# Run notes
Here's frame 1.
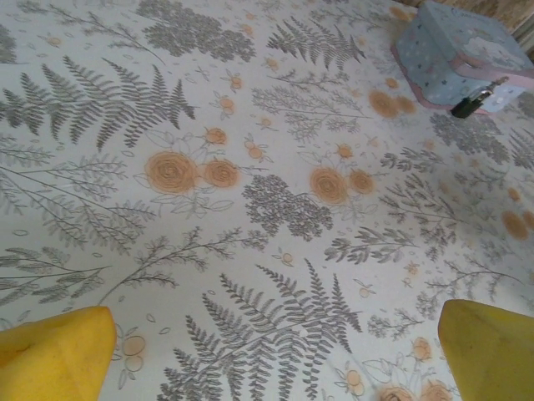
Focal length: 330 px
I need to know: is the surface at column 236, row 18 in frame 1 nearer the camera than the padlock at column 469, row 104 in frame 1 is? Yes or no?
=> yes
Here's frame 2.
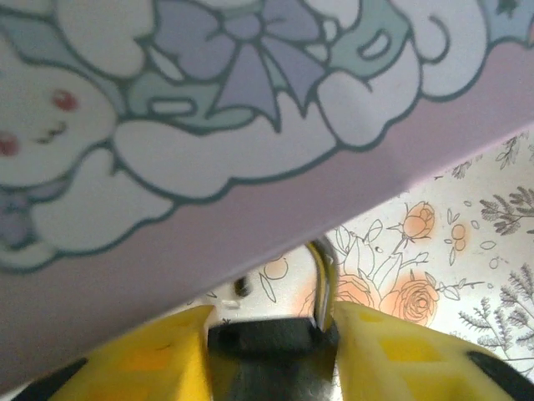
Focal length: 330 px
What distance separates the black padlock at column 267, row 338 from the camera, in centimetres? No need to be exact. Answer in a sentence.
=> It's about 9 centimeters away.
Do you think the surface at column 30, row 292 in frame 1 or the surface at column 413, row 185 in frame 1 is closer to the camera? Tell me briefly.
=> Should be the surface at column 30, row 292 in frame 1.
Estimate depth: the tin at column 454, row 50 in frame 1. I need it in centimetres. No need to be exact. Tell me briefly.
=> About 40 centimeters from the camera.
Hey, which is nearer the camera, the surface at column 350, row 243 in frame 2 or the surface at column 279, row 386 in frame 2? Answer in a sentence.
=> The surface at column 279, row 386 in frame 2 is closest.
